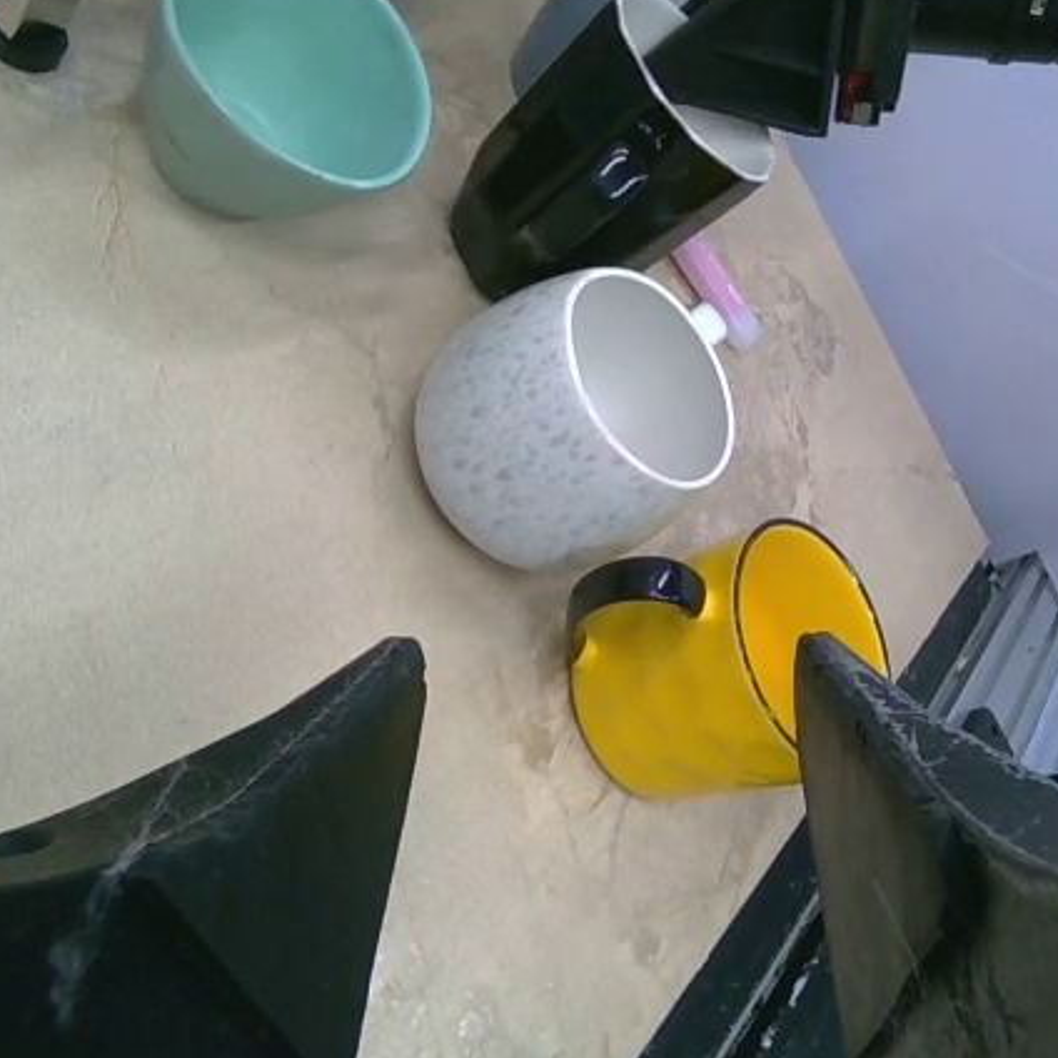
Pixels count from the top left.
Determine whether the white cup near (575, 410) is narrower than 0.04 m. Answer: no
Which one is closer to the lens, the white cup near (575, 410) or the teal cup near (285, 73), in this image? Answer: the white cup
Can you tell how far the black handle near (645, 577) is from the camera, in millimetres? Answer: 297 mm
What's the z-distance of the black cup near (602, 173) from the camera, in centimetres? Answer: 31.8 cm
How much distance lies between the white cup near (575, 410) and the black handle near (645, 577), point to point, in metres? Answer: 0.055 m
